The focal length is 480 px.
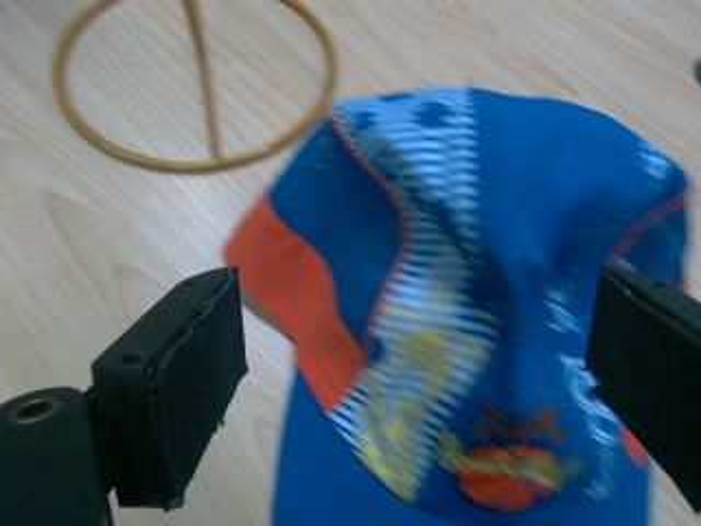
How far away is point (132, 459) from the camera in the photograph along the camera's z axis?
0.066 meters

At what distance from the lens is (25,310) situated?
0.214m

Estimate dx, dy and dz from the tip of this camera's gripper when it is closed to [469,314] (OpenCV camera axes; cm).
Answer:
(2.1, 0.9, 3.0)

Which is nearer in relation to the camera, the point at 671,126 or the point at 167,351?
the point at 167,351

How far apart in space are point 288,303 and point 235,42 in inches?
7.20

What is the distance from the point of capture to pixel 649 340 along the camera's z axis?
0.076m

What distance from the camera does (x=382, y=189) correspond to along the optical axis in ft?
0.529

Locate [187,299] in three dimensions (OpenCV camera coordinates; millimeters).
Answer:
(-28, 6, 82)

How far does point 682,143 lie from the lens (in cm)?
28.7

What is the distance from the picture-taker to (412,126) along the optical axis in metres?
0.144

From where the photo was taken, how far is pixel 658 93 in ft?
1.002

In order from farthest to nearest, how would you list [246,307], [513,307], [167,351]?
[246,307]
[513,307]
[167,351]

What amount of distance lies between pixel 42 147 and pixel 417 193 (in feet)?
0.698

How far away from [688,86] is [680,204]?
0.215 m

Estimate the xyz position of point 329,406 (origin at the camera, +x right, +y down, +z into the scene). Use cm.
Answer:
(-0.8, 5.5, 18.3)

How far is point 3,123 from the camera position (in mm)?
257

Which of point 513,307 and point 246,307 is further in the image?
point 246,307

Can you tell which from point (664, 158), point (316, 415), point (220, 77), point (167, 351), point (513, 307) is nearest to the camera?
point (167, 351)

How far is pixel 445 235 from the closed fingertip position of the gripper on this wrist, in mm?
34

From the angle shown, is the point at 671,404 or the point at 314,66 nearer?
the point at 671,404

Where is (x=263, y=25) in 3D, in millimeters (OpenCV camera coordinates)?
(-54, -151, 304)

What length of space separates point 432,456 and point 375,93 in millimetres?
213

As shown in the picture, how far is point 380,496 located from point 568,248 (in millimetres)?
104

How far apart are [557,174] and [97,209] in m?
0.211

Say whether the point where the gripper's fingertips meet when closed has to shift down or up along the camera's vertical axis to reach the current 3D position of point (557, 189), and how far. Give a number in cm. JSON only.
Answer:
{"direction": "up", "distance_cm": 2.7}

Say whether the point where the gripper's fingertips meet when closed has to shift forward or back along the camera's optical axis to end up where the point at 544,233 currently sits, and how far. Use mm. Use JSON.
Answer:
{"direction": "forward", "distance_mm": 19}

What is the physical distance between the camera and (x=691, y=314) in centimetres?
7.1
